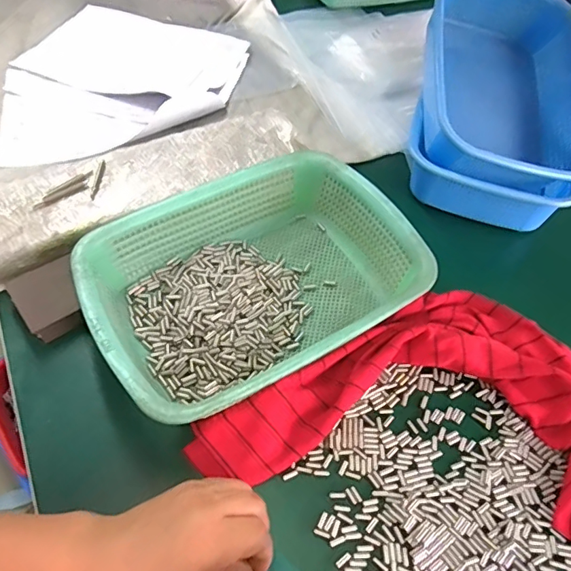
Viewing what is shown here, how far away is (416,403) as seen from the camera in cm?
46.5

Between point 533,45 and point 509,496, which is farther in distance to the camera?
point 533,45

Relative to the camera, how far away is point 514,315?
49.4 cm

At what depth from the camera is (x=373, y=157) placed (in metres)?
0.67

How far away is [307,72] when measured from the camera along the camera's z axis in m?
0.76

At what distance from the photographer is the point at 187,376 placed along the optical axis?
44.6cm

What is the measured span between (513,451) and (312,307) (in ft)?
0.75

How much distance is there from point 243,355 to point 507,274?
41.5 centimetres

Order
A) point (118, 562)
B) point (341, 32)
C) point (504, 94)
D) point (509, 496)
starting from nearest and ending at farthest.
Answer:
point (118, 562) < point (509, 496) < point (504, 94) < point (341, 32)

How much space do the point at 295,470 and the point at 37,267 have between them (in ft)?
1.06

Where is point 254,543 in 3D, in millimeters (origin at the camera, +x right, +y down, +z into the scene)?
(-21, 177, 337)

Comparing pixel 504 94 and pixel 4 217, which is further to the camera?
pixel 504 94

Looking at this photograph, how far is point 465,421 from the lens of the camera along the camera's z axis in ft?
1.50

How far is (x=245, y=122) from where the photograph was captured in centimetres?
63.7

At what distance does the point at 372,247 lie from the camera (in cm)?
52.5

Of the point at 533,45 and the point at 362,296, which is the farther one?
the point at 533,45

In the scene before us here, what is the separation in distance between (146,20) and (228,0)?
160mm

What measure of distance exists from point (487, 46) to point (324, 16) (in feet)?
1.03

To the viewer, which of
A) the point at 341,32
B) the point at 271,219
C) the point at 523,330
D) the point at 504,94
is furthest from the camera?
the point at 341,32

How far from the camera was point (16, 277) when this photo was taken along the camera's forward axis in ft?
1.61

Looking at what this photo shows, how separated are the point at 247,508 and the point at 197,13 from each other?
0.81 metres

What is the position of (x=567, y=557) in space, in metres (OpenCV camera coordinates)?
(0.226, 0.218, 0.394)

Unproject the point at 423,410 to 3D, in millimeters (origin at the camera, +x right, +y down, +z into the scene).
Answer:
(129, 117, 461)
